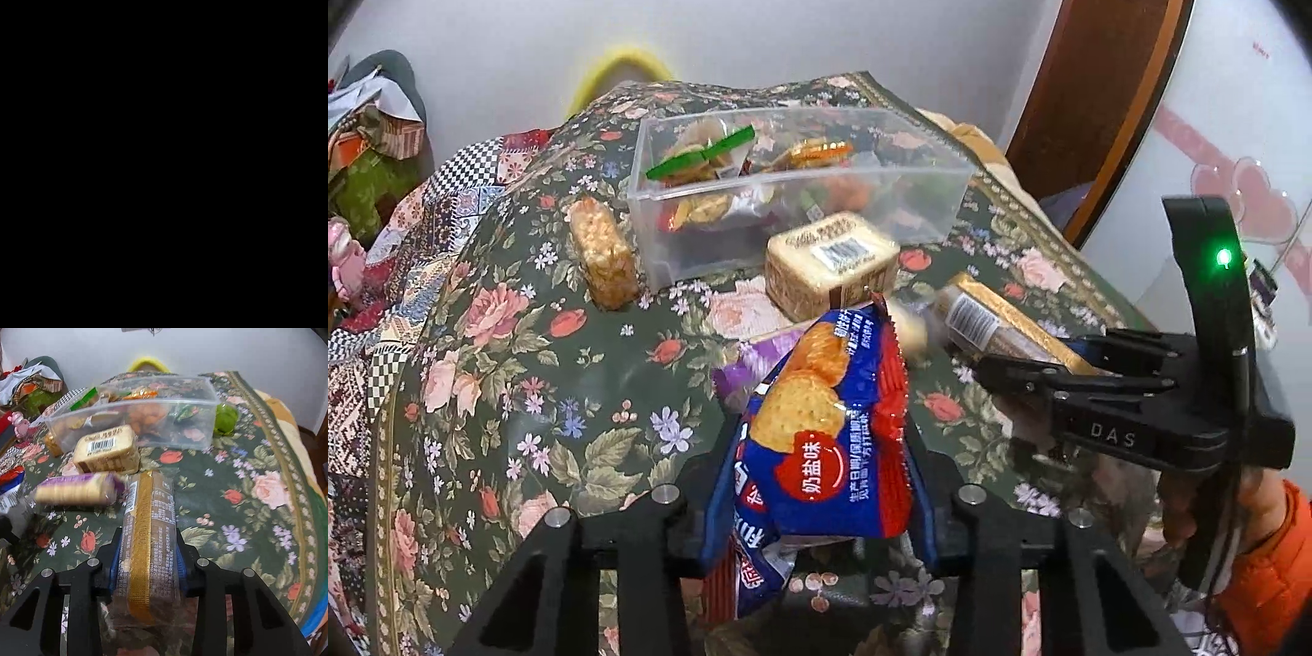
The distance separating the spot at pixel x=89, y=546 and the square biscuit pack at pixel x=105, y=451 is roughly 3.8 inches.
The distance separating the spot at pixel x=176, y=595 and the gold strip at pixel x=148, y=537 is roughly 1.5 inches.
The distance separating the purple-ended cracker roll at pixel x=77, y=492 and the spot at pixel x=48, y=386 is roughly 63.7 inches.
The distance separating the spot at pixel x=32, y=473 and the spot at pixel x=65, y=409 is roughly 5.4 inches.
The distance separating the spot at pixel x=121, y=495 and the spot at pixel x=257, y=476 is roughly 6.4 inches.
